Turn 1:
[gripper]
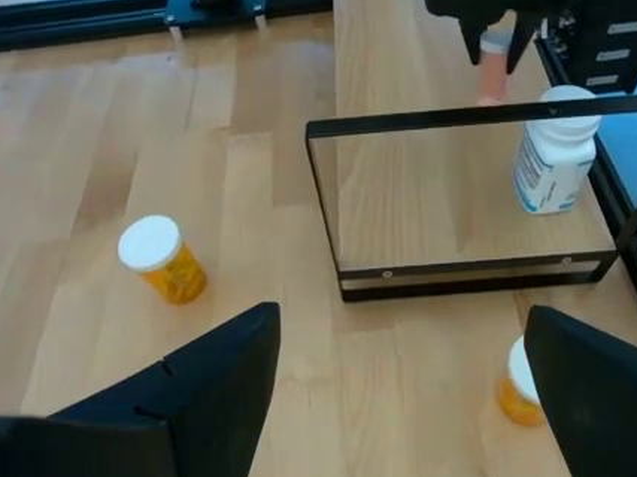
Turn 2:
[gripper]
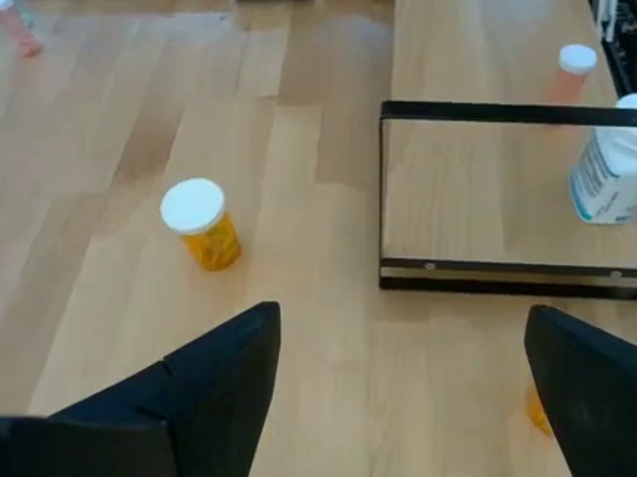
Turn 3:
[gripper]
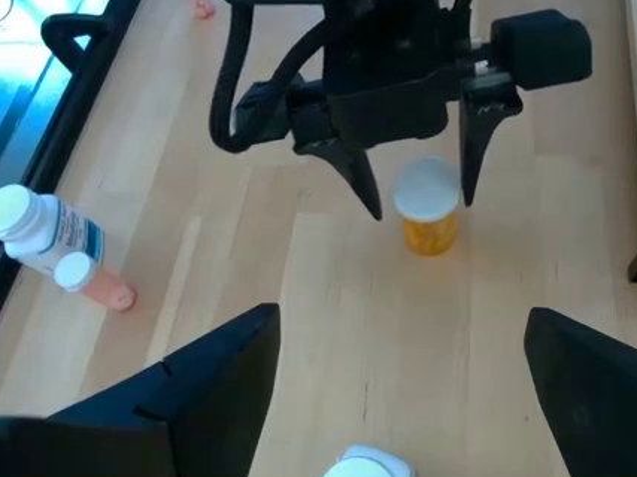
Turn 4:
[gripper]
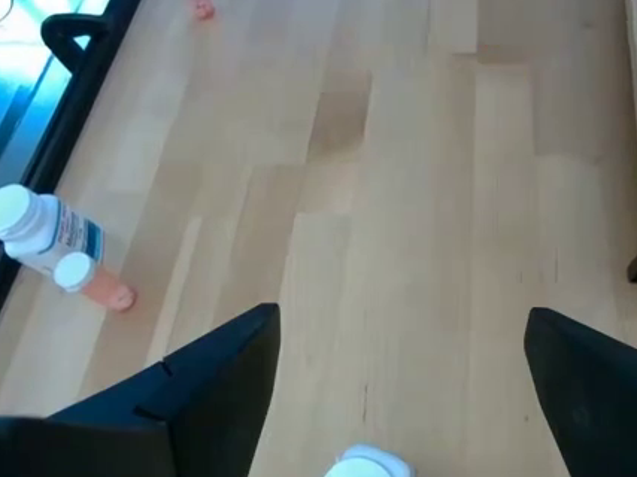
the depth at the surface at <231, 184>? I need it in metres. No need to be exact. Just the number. 0.43
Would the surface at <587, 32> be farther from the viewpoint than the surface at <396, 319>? Yes
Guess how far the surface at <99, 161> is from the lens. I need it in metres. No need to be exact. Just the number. 0.48
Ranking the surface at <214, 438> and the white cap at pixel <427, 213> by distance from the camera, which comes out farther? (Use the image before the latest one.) white cap at pixel <427, 213>
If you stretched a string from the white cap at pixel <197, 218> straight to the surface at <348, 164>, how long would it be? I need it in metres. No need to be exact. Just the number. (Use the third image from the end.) 0.16
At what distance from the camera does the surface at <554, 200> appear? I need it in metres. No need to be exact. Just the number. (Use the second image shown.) 0.35
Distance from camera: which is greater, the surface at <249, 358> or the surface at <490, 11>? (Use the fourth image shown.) surface at <490, 11>
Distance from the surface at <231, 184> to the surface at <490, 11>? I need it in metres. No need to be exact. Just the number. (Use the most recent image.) 0.29
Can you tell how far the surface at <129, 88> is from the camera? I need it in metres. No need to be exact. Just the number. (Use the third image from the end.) 0.53
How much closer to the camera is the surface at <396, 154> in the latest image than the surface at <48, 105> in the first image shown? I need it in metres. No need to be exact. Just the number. 0.18
